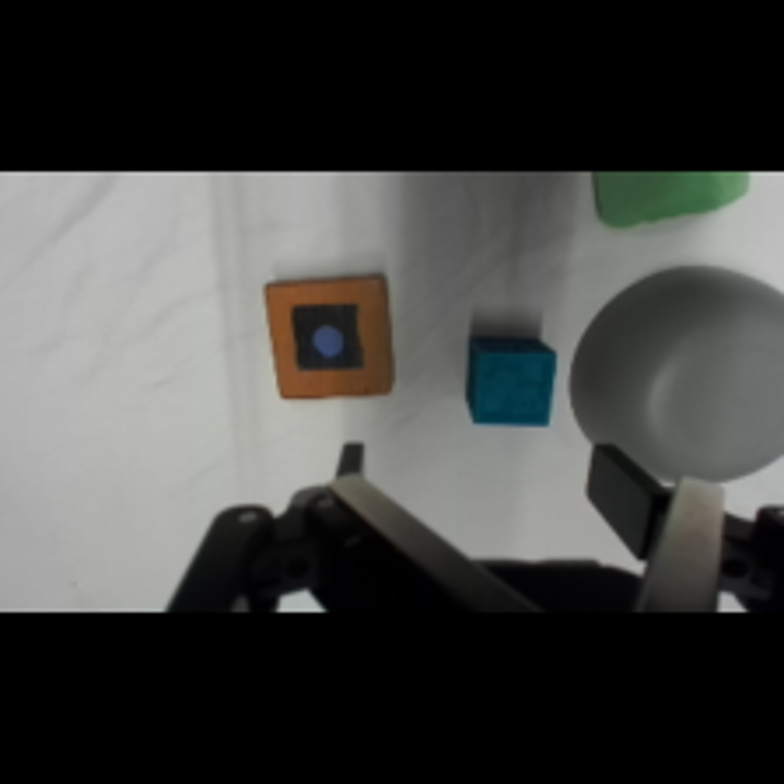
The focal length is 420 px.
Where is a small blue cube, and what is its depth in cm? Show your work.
Position in the image: (509, 383)
Opposite edges: (470, 381), (554, 381)
Apparent span = 554 - 470 = 84 px
Real span ≈ 6.0 cm
Depth = focal length · real span / apparent span = 420 · 6.0 / 84 = 30.0 cm
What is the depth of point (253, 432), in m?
0.379
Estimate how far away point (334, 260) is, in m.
0.333
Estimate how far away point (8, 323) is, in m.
0.360
